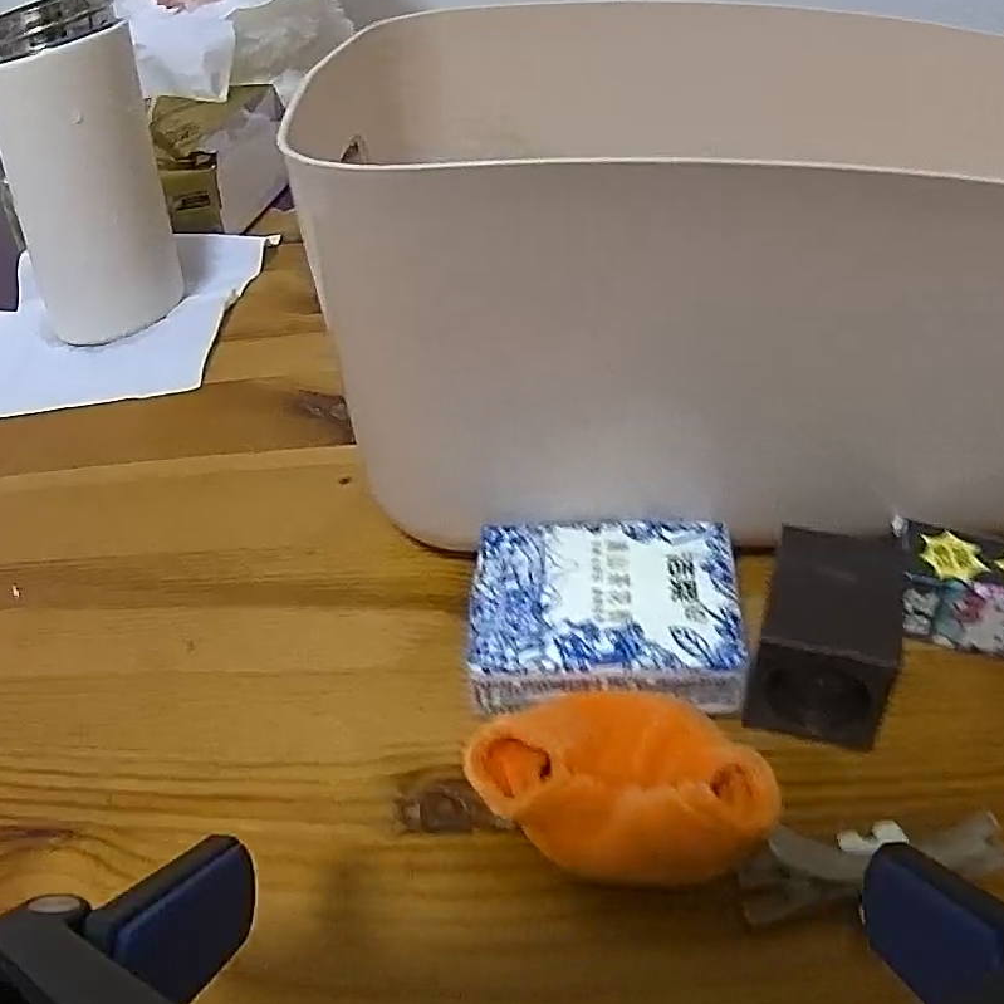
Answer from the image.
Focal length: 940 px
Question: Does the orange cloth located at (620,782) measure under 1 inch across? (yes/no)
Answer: no

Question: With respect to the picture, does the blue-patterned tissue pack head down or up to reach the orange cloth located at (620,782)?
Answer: down

